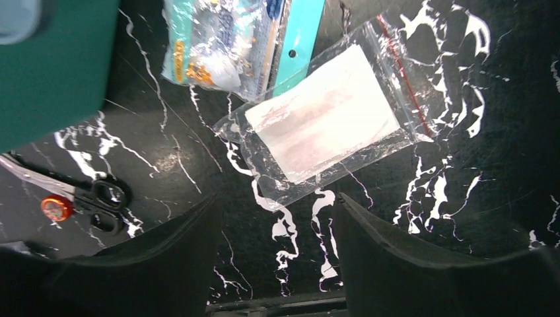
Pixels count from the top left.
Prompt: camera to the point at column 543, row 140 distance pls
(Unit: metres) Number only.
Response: 0.19

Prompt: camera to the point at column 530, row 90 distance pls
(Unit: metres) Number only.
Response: 0.18

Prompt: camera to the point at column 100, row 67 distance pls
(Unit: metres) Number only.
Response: 0.19

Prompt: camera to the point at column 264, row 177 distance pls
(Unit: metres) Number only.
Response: 0.23

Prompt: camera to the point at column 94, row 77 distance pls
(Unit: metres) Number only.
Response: 0.19

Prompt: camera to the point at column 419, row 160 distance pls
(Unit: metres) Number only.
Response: 0.21

